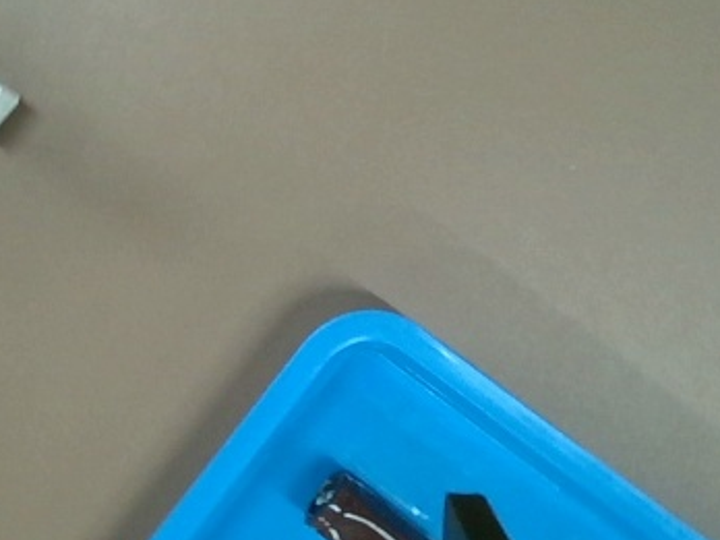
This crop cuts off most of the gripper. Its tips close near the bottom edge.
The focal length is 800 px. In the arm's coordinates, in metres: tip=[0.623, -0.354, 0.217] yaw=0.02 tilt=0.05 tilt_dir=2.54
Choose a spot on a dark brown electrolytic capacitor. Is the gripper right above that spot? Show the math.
Dark brown electrolytic capacitor: at (354, 518)
Spot straight below the gripper: (256, 334)
Error right in the picture: about 0.044 m
Error up in the picture: about -0.080 m
Picture right, in the arm's axes = (cos(yaw), sin(yaw)) = (cos(0.02), sin(0.02)) = (1.000, 0.020)
Picture up, in the arm's axes = (-sin(yaw), cos(yaw)) = (-0.020, 1.000)
Move = error right * picture right + error up * picture up = 0.044 * (1.000, 0.020) + (-0.080) * (-0.020, 1.000) = (0.046, -0.079) m
Goal = tip + move = (0.623, -0.354) + (0.046, -0.079) = (0.669, -0.433) m
Length of the move = sqrt(0.046^2 + (-0.079)^2) = 0.091 m
Lined up (within 0.02 m)? 0.091 >= 0.02, so no
